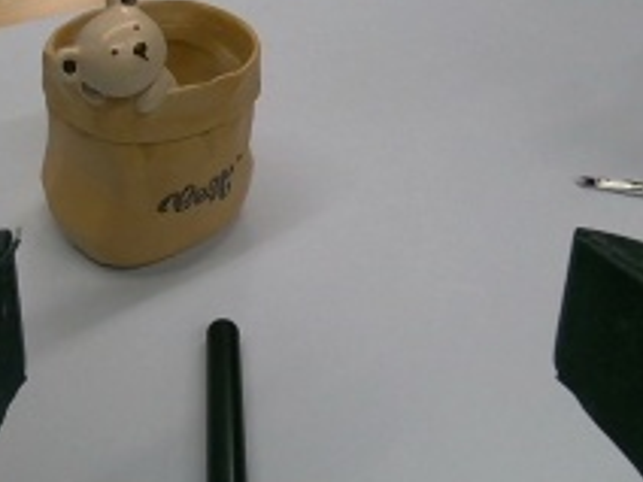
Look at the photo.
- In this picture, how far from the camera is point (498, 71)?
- The camera is 42 centimetres from point (498, 71).
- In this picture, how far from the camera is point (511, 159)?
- The camera is 35 centimetres from point (511, 159).
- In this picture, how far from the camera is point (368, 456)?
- The camera is 21 centimetres from point (368, 456).
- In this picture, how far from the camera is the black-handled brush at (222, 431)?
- The camera is 20 centimetres from the black-handled brush at (222, 431).
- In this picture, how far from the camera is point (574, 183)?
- The camera is 34 centimetres from point (574, 183).
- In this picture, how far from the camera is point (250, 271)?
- The camera is 26 centimetres from point (250, 271).
